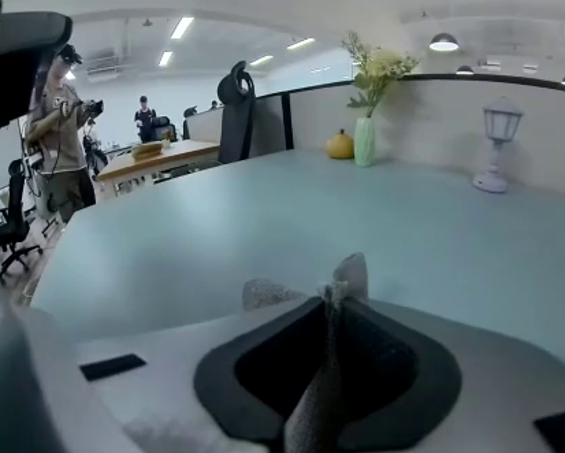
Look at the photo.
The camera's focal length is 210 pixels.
Distance, the spot at pixel (484,236) to the spot at pixel (394,297) in inches? A rough figure will do. Number only. 6
How far apart, point to point, are the spot at pixel (312,286) and the spot at pixel (214,25) in inches? A rough figure will do. Number only. 204
Which is more close to camera, the spot at pixel (209,151) or the spot at pixel (484,236)? spot at pixel (484,236)
Please report the distance between the lens and the spot at pixel (394,297). In inches, please. A rough figure will do. Number only. 6
Is the spot at pixel (147,127) further back in the scene than the spot at pixel (409,271)? Yes
the depth at the spot at pixel (312,286) in inches? A rough figure will do. Number only. 7
